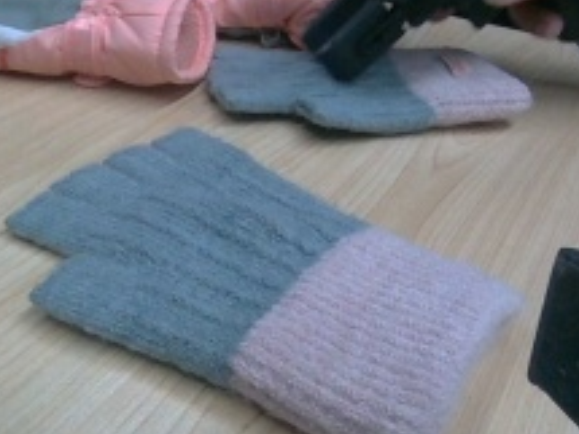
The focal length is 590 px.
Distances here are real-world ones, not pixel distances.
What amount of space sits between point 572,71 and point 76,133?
310 millimetres

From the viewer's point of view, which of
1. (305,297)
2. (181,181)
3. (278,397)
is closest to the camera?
(278,397)

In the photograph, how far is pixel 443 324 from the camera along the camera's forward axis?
0.161 meters

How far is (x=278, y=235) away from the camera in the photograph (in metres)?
0.198

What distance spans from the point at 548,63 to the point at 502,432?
314mm

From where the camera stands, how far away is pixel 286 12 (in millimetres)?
359

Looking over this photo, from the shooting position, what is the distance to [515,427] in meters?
0.163

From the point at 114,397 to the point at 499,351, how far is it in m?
0.115

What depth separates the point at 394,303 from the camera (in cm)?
16.8

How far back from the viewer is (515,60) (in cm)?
41.3

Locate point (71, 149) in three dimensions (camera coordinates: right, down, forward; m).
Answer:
(-0.098, -0.031, 0.253)

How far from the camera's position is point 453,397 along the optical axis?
0.468 feet

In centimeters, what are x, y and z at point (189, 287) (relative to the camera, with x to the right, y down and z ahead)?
(-3.0, 2.1, 17.3)

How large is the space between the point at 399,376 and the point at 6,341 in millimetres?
109

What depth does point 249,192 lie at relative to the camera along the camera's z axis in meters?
0.222

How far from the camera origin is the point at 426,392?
142 mm

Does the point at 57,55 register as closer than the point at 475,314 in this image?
No

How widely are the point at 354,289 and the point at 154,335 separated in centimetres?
5.8

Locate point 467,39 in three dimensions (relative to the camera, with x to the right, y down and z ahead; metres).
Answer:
(0.121, -0.124, 0.441)

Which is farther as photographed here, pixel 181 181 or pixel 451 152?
pixel 451 152

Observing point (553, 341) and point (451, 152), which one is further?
point (451, 152)

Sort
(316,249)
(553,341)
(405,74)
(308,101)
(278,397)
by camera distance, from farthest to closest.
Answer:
(405,74) → (308,101) → (316,249) → (278,397) → (553,341)

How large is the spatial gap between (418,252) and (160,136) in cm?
13.7
